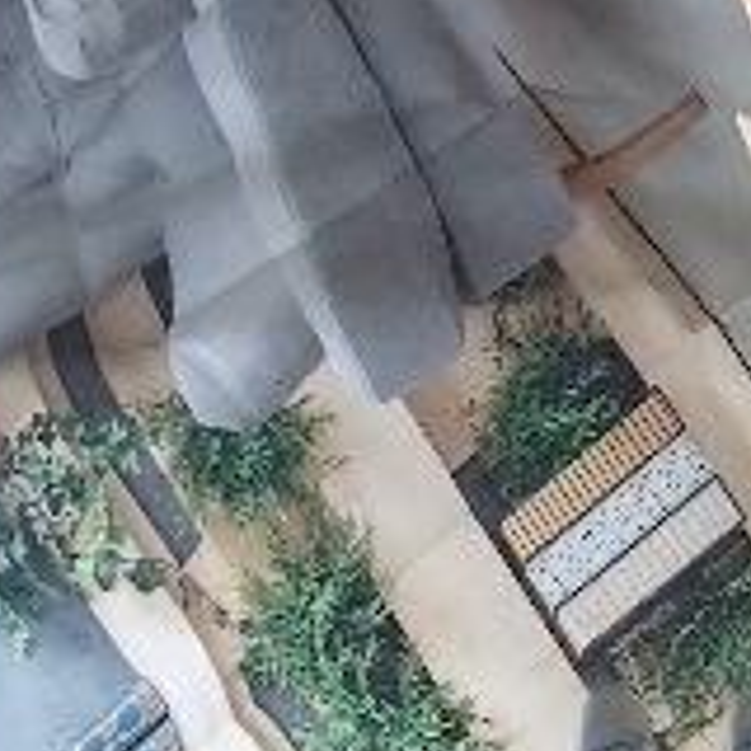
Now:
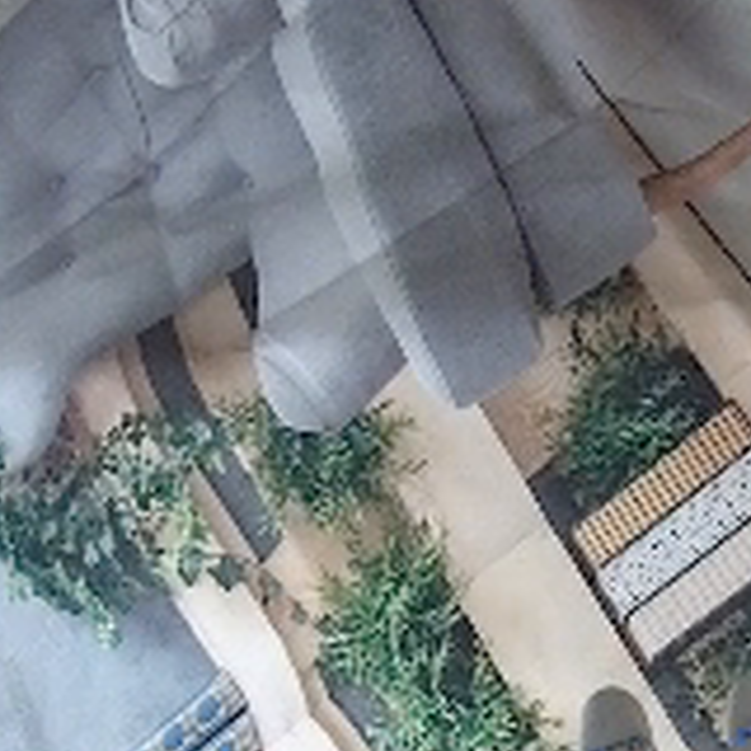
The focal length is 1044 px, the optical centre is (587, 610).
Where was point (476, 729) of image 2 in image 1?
[405, 729]
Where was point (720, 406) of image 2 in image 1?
[644, 394]
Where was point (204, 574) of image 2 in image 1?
[121, 579]
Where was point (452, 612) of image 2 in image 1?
[378, 611]
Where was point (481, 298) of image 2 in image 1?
[401, 290]
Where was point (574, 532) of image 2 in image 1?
[501, 525]
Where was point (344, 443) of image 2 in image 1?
[264, 440]
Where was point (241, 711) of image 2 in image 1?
[163, 718]
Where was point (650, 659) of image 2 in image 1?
[580, 652]
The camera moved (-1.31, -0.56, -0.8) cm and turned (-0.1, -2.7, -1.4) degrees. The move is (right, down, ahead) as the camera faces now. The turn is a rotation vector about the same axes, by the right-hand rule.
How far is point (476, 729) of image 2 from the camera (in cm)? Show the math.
Match in image 1: (405, 729)
Lens distortion: small, but non-square pixels can throw off triangulation
Estimated depth ≈ 66.4 cm
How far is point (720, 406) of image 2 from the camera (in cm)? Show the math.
Match in image 1: (644, 394)
Lens distortion: small, but non-square pixels can throw off triangulation
Estimated depth ≈ 62.7 cm
